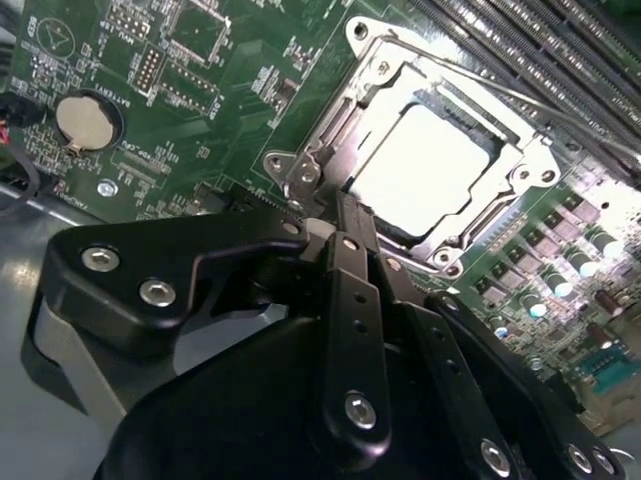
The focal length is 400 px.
Query: Guess how far the surface at (x=371, y=396) is from the lens. [inches] Digits only.
Result: 2.6
Query: Not the pixel distance, the real one: how far is the surface at (x=15, y=103) from the cpu at (x=426, y=165)? [inches] Digits only.
Result: 5.9
Query: How far into the scene is the cpu at (x=426, y=165), counting from the camera? [inches] Digits only.
Result: 5.9
Query: Give me the range from the camera to the surface at (x=629, y=184). [inches] Digits only.
Result: 6.4
